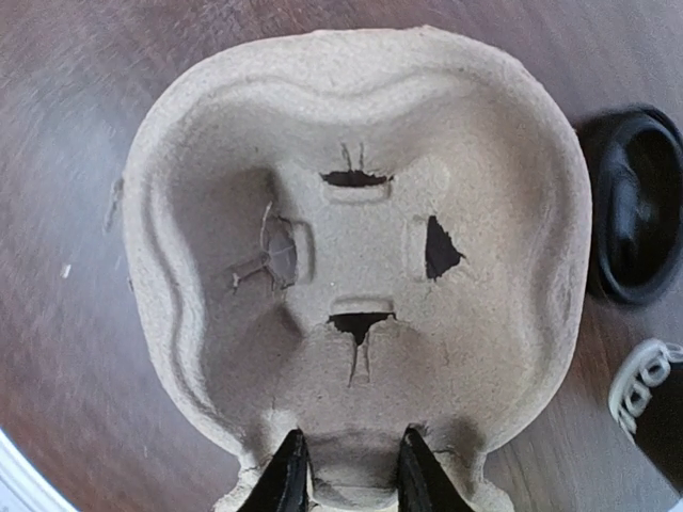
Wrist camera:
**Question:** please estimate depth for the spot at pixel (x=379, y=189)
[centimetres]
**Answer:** Approx. 10.6 centimetres

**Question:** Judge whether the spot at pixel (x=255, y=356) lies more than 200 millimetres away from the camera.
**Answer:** No

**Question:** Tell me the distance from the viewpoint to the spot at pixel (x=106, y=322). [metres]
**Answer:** Approx. 0.142 metres

